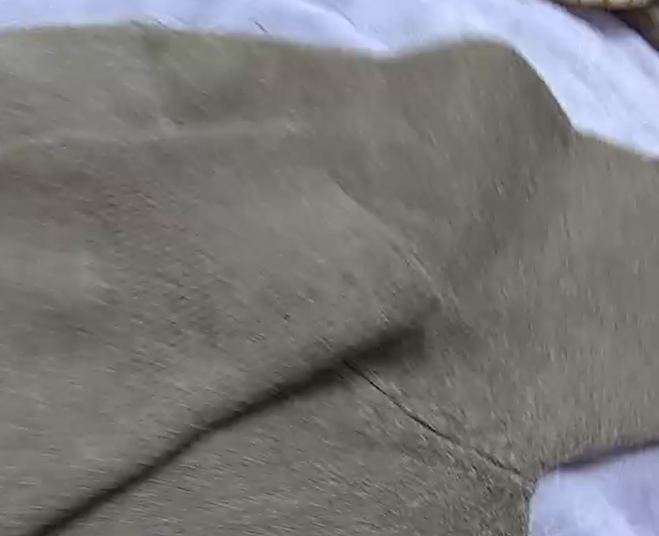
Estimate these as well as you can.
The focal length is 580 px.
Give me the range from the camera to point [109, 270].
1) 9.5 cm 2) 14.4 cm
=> 2
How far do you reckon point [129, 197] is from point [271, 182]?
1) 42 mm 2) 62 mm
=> 1
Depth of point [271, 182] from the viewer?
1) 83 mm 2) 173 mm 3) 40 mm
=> 2
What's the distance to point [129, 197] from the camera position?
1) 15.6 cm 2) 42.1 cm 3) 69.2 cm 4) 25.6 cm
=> 1
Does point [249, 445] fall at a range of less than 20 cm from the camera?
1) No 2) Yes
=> 2
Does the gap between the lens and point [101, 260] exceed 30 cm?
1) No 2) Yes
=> 1
